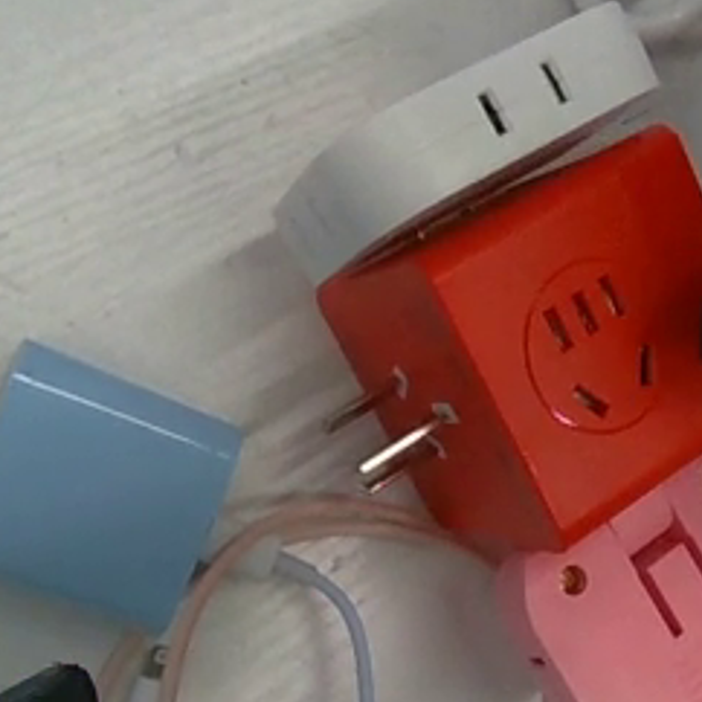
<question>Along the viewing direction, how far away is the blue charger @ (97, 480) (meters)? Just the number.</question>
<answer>0.195</answer>
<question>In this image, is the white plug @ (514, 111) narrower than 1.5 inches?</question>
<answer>Yes.</answer>
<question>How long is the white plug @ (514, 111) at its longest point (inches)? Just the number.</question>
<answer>2.8</answer>
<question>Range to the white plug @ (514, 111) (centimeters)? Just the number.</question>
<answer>17.8</answer>
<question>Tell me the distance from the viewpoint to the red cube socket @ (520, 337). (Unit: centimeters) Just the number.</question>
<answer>19.4</answer>
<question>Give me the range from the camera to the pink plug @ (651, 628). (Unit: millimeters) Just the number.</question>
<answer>222</answer>
